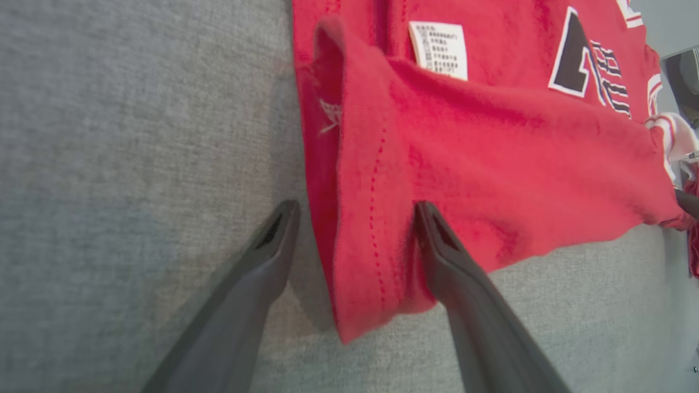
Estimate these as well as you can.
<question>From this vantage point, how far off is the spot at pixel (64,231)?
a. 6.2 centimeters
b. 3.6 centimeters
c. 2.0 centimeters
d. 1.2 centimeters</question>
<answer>a</answer>
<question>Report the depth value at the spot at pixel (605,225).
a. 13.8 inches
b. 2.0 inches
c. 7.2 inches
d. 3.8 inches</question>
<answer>c</answer>
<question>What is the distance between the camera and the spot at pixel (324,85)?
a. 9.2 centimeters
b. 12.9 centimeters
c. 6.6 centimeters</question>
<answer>a</answer>
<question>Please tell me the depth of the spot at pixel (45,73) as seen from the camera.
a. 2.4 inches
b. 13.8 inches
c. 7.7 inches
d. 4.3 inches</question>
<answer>a</answer>
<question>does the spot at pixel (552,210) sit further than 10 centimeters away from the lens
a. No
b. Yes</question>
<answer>b</answer>
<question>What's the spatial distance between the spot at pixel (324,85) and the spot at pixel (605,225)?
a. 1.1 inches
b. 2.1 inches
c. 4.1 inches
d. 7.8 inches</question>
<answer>d</answer>
